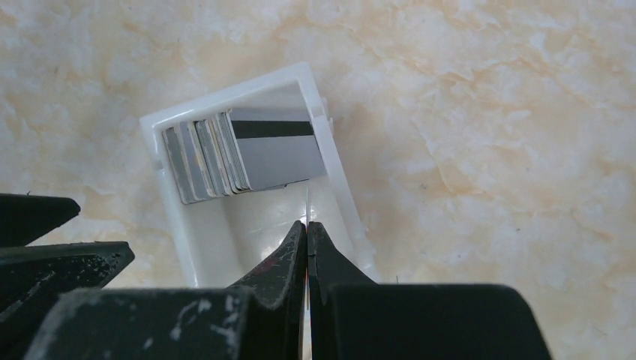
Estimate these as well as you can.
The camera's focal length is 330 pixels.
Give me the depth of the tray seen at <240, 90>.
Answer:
214 mm
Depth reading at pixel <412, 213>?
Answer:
279 mm
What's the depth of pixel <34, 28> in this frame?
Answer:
306 mm
